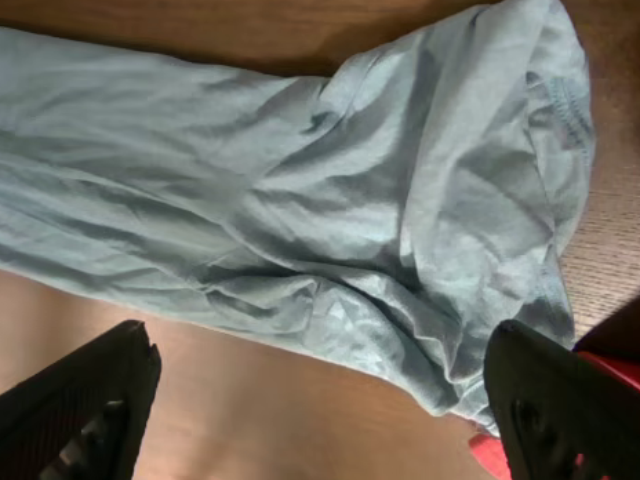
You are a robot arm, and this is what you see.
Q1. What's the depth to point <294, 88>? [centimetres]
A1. 23.3 cm

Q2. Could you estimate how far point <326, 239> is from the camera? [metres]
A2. 0.242 m

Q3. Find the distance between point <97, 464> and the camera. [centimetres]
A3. 8.2 cm

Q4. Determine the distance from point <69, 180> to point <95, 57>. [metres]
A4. 0.099 m

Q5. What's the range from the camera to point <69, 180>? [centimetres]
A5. 33.3 cm

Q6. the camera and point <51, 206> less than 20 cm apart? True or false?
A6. false

